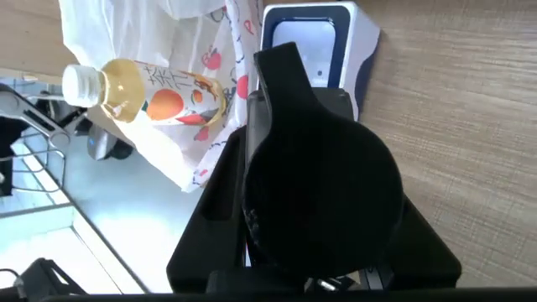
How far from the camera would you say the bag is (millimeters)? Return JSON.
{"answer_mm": 414}
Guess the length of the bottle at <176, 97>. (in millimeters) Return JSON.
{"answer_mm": 178}
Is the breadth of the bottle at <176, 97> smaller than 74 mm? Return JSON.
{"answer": true}
